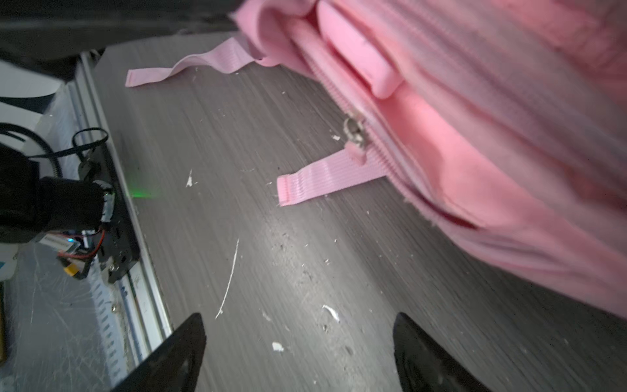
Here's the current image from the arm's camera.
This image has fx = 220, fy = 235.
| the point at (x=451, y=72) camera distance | 3 inches |
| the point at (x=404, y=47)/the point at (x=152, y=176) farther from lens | the point at (x=152, y=176) |
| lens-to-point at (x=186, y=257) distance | 10 inches |
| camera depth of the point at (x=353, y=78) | 3 inches |
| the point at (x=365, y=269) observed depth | 7 inches |
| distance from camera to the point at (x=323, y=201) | 7 inches |
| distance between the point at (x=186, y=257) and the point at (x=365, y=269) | 8 inches |
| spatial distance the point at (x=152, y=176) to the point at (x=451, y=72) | 13 inches |
